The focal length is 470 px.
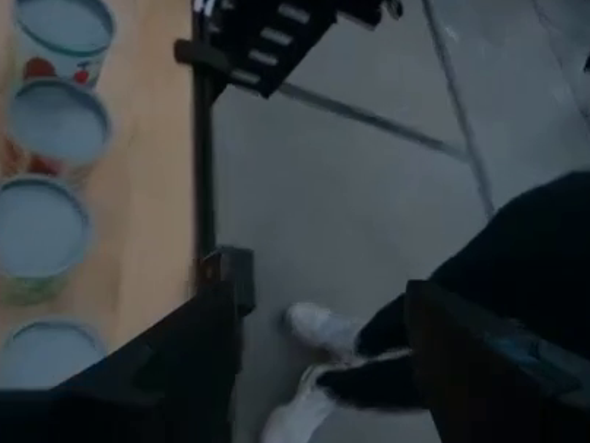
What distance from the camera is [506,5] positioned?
3616 millimetres

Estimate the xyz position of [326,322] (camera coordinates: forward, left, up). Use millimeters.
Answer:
(1388, -91, -295)

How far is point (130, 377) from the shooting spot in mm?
60

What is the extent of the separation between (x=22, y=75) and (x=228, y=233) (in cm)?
113.0

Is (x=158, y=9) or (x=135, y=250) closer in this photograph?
(x=135, y=250)

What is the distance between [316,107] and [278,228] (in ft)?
2.102

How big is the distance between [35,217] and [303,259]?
1.300 meters

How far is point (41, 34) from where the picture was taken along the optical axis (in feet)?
0.976

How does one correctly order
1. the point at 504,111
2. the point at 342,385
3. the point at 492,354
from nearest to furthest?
1. the point at 492,354
2. the point at 342,385
3. the point at 504,111

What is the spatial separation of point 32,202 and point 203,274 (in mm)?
127

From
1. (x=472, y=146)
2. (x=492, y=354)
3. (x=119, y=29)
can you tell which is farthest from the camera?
(x=472, y=146)

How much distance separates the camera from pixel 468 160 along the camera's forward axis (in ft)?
7.955

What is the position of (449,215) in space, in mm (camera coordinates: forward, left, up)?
(2133, -689, 26)

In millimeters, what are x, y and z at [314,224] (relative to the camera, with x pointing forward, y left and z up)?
(1658, -68, -10)

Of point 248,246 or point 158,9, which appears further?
point 248,246

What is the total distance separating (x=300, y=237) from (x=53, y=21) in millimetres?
1310

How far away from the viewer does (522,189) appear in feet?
8.412

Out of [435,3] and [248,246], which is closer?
[248,246]

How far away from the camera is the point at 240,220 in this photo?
1.485m

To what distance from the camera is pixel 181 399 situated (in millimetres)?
64

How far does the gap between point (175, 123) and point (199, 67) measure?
77 millimetres

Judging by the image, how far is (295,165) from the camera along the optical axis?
1733 millimetres

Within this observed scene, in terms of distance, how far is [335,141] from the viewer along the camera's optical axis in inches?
75.69
